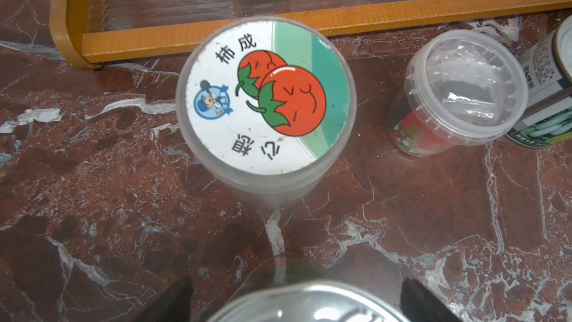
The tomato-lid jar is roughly 8.2 centimeters across.
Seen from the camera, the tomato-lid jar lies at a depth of 11.1 centimeters.
